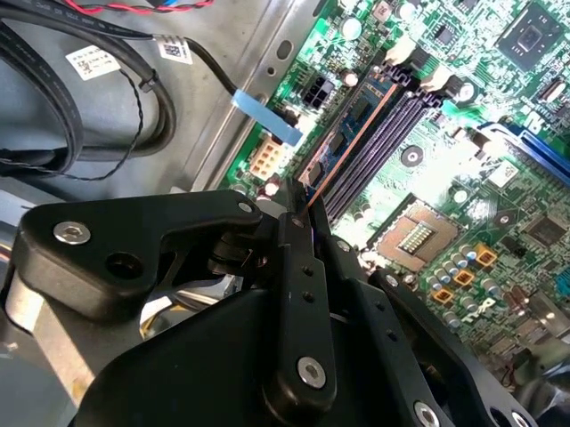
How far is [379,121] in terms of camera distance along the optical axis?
17.4 centimetres

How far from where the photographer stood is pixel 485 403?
0.254 ft

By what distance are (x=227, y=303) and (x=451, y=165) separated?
0.529 ft

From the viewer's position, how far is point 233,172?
192mm

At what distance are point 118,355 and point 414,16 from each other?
171 millimetres

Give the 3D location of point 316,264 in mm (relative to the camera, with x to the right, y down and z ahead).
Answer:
(9, 14, 98)

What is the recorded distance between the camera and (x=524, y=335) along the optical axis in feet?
0.83

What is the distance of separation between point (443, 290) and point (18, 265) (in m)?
0.23

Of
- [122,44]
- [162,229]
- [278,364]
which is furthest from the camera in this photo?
[122,44]

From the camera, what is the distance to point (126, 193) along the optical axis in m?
0.21

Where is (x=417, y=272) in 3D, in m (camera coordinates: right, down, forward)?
(0.087, 0.039, 0.229)

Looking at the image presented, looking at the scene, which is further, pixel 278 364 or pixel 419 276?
pixel 419 276

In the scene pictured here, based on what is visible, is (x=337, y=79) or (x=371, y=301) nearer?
(x=371, y=301)

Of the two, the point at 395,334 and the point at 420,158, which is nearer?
the point at 395,334

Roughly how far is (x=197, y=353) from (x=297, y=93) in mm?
139

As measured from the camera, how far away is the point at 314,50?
0.533 ft

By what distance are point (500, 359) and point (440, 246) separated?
0.402ft

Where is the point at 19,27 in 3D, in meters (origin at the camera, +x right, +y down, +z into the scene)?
(-0.125, -0.087, 0.164)

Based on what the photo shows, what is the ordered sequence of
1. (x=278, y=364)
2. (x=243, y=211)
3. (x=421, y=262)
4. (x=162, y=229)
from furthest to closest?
(x=421, y=262), (x=243, y=211), (x=162, y=229), (x=278, y=364)

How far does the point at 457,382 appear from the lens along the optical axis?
0.09 meters

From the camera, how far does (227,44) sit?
175 mm

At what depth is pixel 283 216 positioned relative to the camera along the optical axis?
4.85 inches

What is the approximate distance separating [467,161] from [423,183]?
0.084 feet
